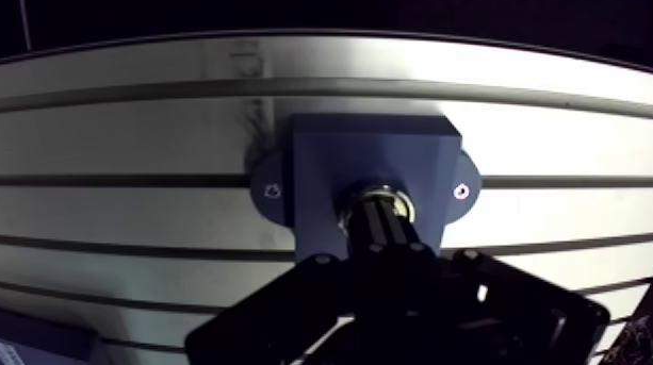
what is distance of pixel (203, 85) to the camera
About 18.6 centimeters
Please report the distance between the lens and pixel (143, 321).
About 26.3 centimeters
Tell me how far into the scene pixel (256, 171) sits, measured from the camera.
About 19.7 centimeters
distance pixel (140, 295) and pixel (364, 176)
About 17.7 centimeters
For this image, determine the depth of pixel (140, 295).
About 24.9 centimeters
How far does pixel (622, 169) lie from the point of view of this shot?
About 21.3 centimeters
